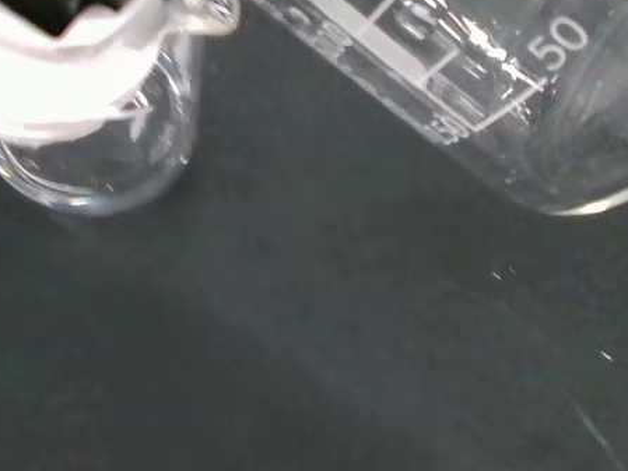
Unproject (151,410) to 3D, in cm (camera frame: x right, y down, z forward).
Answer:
(-4.5, 4.8, 23.5)

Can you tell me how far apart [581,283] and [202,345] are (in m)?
0.122

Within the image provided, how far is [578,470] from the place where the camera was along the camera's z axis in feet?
0.826

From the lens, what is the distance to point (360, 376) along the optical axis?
9.85 inches

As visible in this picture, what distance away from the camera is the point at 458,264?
269 millimetres

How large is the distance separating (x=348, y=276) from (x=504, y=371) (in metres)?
0.054

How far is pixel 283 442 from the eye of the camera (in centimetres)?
23.9

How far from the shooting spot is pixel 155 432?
23.3 centimetres

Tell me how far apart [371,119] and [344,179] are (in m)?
0.025

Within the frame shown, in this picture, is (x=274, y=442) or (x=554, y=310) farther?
(x=554, y=310)

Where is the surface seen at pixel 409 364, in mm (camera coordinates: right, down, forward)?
(28, 38, 254)

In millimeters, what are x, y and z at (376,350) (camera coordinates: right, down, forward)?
(19, 34, 254)

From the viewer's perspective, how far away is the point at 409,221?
272 millimetres

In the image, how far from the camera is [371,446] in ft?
0.797

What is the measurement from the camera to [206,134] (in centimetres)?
26.9

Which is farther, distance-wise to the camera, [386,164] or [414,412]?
[386,164]

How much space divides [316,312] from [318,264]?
1.5 cm

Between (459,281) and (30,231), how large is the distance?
130 mm

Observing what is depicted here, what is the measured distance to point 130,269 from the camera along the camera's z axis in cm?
24.9

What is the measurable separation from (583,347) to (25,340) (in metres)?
0.166

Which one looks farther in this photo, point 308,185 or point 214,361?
point 308,185
